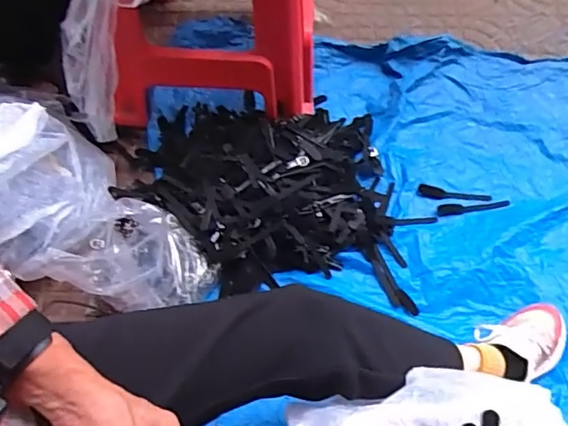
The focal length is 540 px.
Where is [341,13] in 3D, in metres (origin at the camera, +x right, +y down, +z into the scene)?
(0.143, -0.496, 1.337)

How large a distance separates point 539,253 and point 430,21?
630 mm

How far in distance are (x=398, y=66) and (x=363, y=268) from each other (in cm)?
48.6

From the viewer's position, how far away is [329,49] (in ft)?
3.968

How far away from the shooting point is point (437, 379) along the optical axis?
25.12 inches

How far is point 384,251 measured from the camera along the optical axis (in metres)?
0.962

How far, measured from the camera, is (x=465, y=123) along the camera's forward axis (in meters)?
1.142

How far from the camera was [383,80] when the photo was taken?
46.06 inches

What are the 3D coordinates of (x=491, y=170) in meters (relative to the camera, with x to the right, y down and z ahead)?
(0.416, -0.086, 1.079)

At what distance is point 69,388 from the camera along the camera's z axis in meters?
0.398

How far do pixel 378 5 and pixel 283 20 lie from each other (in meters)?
0.392

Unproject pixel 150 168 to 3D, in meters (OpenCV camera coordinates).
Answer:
(-0.255, -0.085, 1.030)

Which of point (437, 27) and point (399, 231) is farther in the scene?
point (437, 27)

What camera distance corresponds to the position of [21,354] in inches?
15.18

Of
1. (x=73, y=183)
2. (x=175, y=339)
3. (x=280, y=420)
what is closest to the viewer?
(x=175, y=339)

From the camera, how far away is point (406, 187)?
103.9 centimetres

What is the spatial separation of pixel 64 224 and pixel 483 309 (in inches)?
28.02

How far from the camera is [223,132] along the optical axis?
3.348 ft

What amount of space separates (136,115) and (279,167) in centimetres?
33.8

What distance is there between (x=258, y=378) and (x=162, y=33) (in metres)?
0.904

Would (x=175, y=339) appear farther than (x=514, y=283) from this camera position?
No

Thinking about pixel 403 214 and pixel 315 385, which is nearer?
pixel 315 385

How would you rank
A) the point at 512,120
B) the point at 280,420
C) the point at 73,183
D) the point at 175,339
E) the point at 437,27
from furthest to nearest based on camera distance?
the point at 437,27 → the point at 512,120 → the point at 73,183 → the point at 280,420 → the point at 175,339
